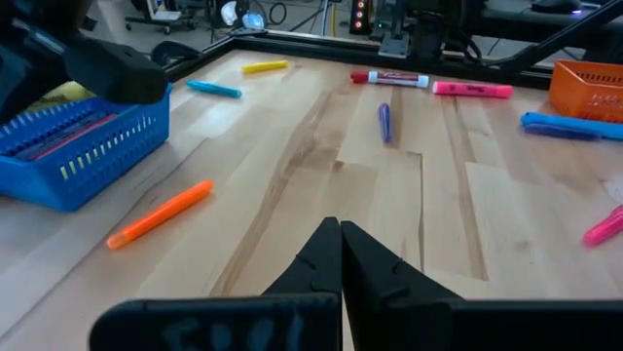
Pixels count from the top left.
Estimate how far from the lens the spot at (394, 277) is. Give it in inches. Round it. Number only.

3

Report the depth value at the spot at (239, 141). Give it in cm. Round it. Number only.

34

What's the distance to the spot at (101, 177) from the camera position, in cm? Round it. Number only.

26

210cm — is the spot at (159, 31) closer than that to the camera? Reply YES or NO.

NO

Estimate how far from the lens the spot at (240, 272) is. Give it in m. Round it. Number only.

0.21

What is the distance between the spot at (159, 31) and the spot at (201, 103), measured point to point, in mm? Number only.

3907

